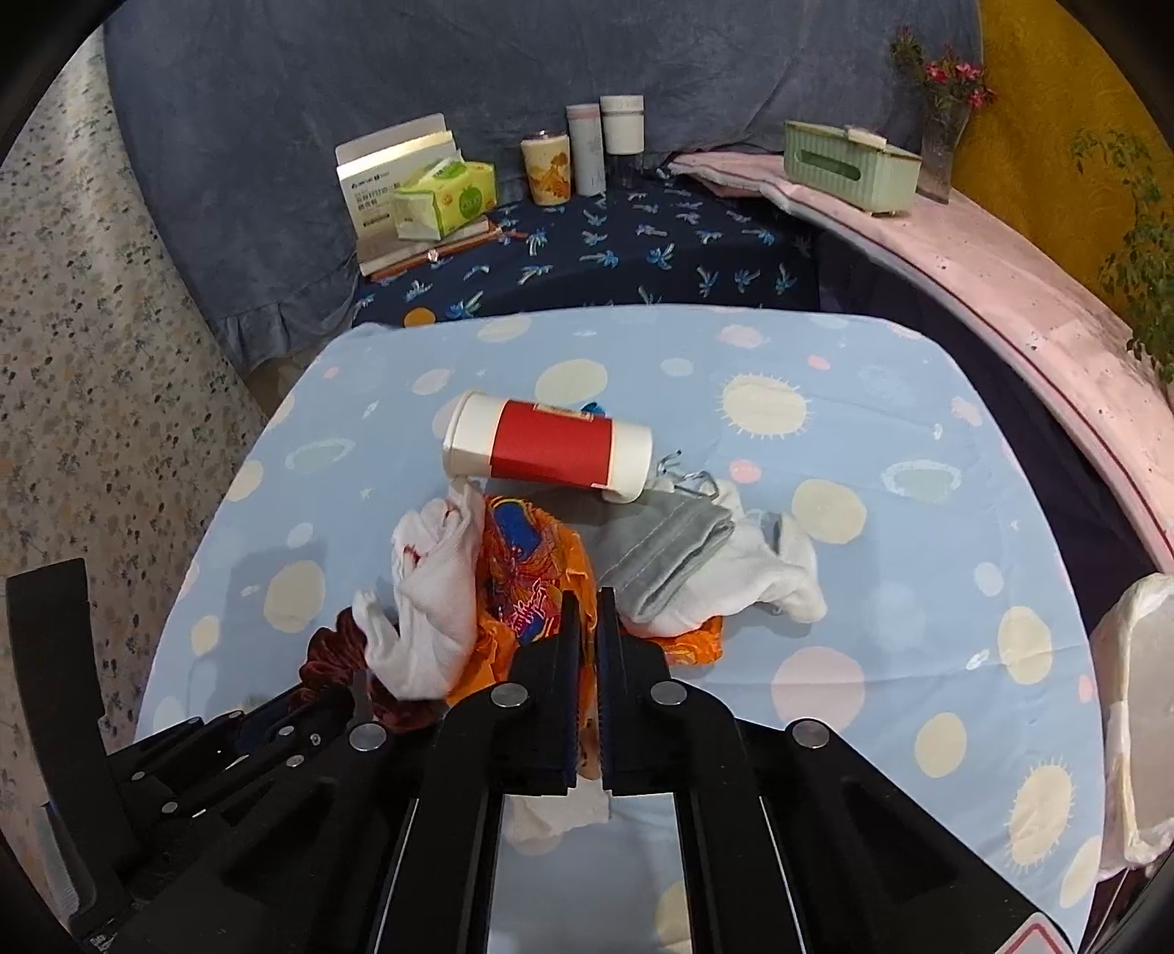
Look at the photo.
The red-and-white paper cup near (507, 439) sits 7 in from the camera.
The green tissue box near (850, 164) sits 17 in from the camera.
